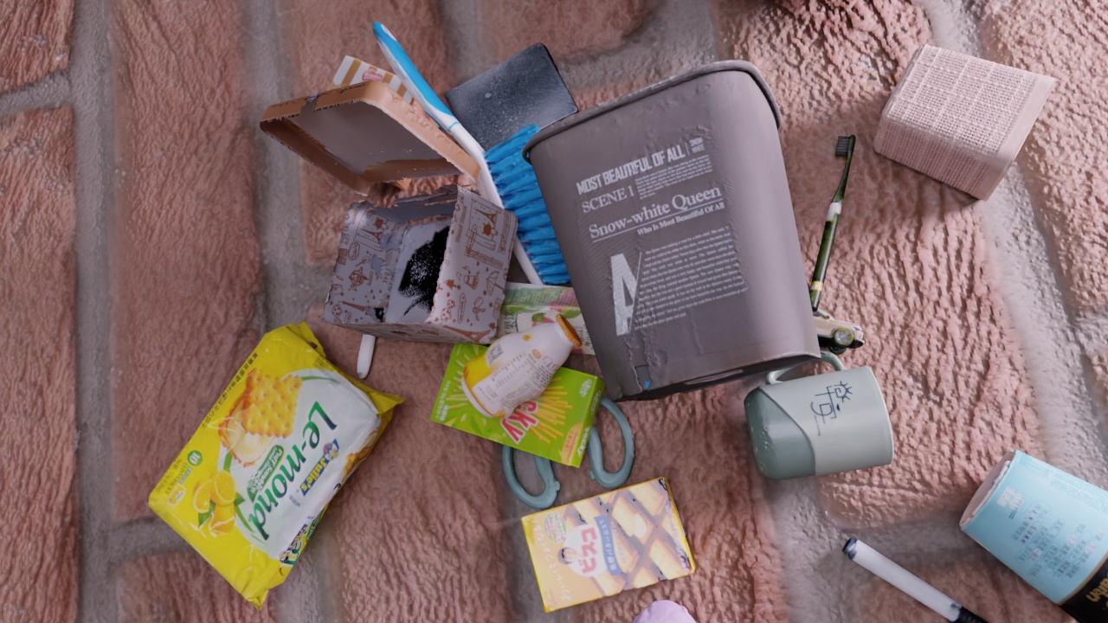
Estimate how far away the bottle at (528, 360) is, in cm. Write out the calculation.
Edge pixels: (468, 400), (575, 330)
Real size ≈ 11.3 cm
Size in the image = sqrt((575 - 468)^2 + (400 - 330)^2) = 128 px
Focal length ≈ 790 px
Depth = focal length * real size / size in the image = 790 * 11.3 / 128 = 69.7 cm
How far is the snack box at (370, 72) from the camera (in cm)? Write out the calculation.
Edge pixels: (341, 62), (411, 181)
Real size ≈ 14.4 cm
Size in the image = sqrt((411 - 341)^2 + (181 - 62)^2) = 138 px
Depth = focal length * real size / size in the image = 790 * 14.4 / 138 = 82.4 cm
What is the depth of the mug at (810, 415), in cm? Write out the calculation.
Edge pixels: (746, 415), (889, 415)
Real size ≈ 12.3 cm
Size in the image = 889 - 746 = 143 px
Depth = focal length * real size / size in the image = 790 * 12.3 / 143 = 68.0 cm
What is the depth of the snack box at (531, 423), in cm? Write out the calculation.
Edge pixels: (443, 377), (592, 423)
Real size ≈ 14.8 cm
Size in the image = sqrt((592 - 443)^2 + (423 - 377)^2) = 156 px
Depth = focal length * real size / size in the image = 790 * 14.8 / 156 = 74.9 cm
